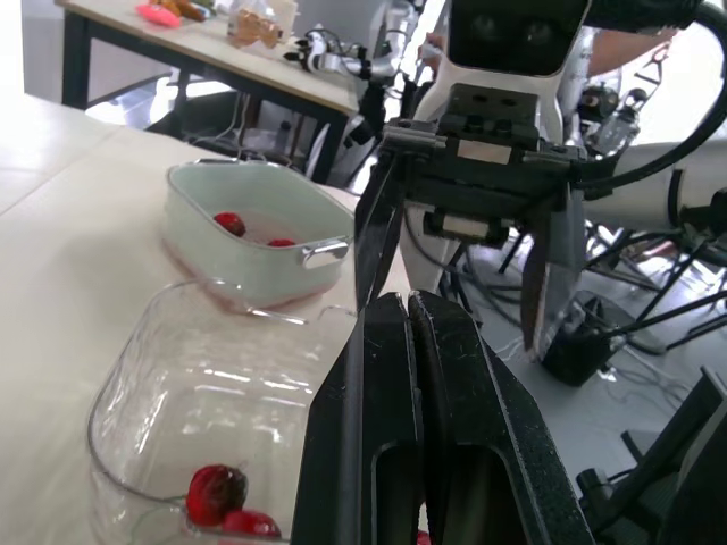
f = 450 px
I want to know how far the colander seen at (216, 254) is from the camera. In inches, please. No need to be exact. 14 in
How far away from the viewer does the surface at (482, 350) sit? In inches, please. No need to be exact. 3 in
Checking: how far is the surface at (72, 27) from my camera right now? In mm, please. 1016 mm
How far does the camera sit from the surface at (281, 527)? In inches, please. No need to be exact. 9 in
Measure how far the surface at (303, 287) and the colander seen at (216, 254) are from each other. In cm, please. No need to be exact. 8 cm
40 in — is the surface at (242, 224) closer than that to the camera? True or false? True
